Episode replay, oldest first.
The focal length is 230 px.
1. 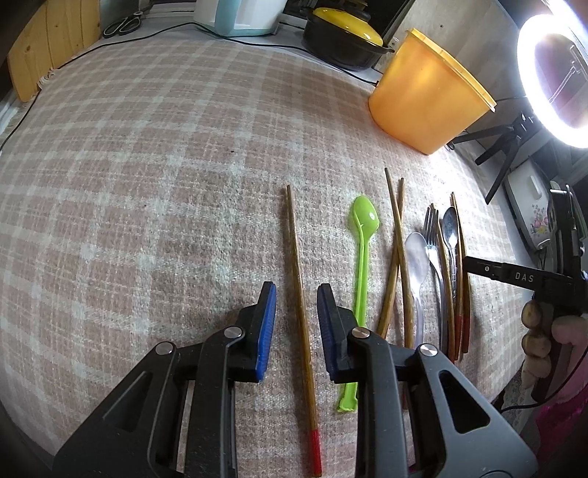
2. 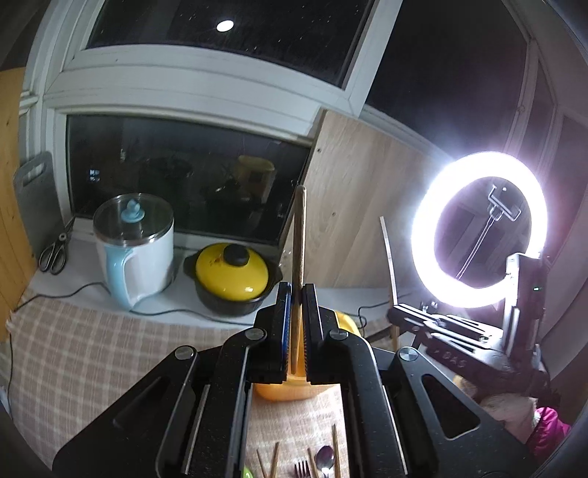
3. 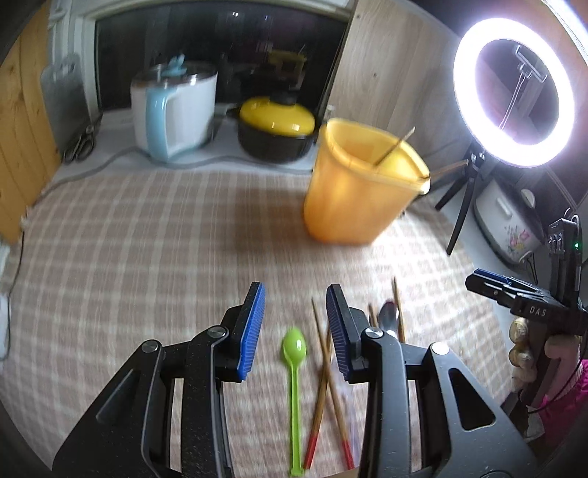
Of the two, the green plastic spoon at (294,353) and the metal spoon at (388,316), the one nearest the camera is the green plastic spoon.
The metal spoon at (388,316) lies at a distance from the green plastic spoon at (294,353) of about 134 millimetres.
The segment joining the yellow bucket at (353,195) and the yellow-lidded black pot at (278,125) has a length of 196 millimetres.
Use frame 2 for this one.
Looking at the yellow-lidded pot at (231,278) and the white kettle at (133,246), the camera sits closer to the white kettle.
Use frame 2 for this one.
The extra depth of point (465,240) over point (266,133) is 452 millimetres.
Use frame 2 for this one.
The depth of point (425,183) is 534 millimetres.
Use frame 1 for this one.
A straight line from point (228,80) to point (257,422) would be 313 millimetres long.
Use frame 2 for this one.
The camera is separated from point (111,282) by 263 millimetres.
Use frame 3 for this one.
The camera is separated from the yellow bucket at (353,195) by 245 millimetres.
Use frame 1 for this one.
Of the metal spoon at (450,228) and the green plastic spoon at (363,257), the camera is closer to the green plastic spoon.
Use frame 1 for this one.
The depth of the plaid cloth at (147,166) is 140 millimetres.
